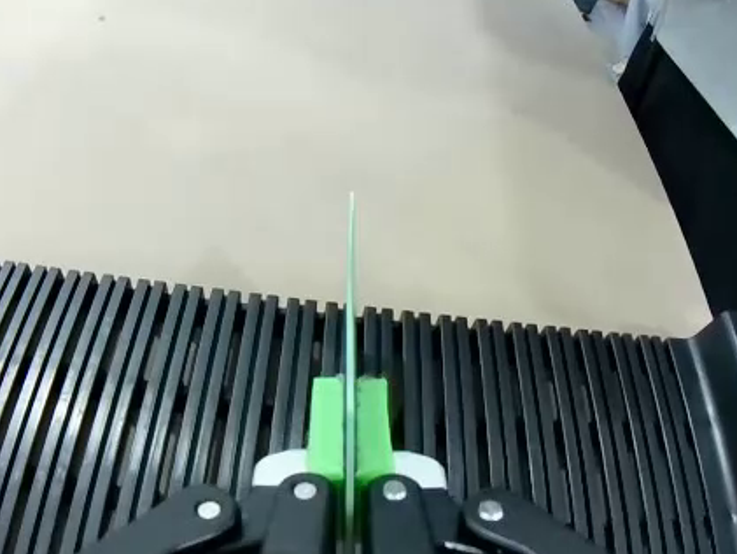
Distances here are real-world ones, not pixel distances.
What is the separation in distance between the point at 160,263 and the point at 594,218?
24.0cm

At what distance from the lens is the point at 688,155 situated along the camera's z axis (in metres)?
0.462

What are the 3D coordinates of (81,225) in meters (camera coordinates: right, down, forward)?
(-0.144, -0.025, 0.292)

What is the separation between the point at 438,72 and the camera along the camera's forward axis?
428 millimetres

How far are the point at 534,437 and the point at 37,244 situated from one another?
0.806 ft

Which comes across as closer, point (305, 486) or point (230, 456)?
point (305, 486)

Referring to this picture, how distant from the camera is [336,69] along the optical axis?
0.413 metres

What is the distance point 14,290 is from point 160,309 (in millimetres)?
65

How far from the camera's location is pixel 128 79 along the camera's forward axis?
377 mm

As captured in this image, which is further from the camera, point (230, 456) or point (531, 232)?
point (531, 232)

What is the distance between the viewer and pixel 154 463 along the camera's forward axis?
8.00 inches

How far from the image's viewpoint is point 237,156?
13.42 inches

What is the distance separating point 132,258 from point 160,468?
0.117 metres

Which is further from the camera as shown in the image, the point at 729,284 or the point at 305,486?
the point at 729,284

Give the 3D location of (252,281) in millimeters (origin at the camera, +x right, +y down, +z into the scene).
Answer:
(-53, 2, 286)

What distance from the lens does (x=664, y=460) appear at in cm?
23.4

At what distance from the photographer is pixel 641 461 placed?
0.758 feet

